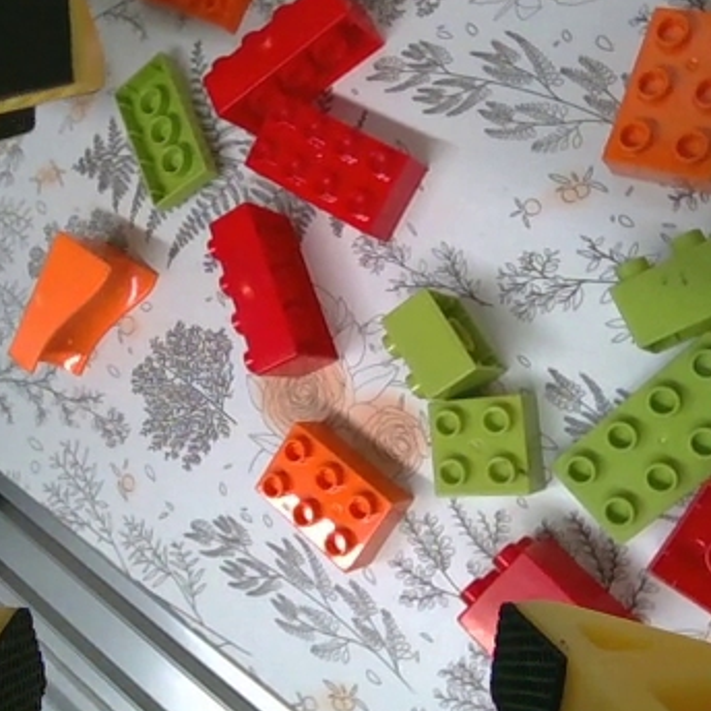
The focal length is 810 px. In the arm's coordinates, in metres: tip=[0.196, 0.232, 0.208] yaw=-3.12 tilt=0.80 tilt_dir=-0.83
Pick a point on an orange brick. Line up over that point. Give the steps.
Orange brick: pixel (333, 495)
Spot straight below the gripper: (600, 516)
Error right in the picture ≈ -0.088 m
Error up in the picture ≈ 0.005 m
Picture right, in the arm's axes = (cos(yaw), sin(yaw)) = (cos(-3.12), sin(-3.12)) = (-1.000, -0.022)
Picture up, in the arm's axes = (-sin(yaw), cos(yaw)) = (0.022, -1.000)
Move = error right × picture right + error up × picture up = -0.088 × (-1.000, -0.022) + 0.005 × (0.022, -1.000) = (0.088, -0.003) m
New position = tip + move = (0.196, 0.232) + (0.088, -0.003) = (0.284, 0.229) m
Distance to move = √(0.088² + (-0.003)²) = 0.088 m
Lined up before moving (within 0.02 m)? 0.088 ≥ 0.02, so no
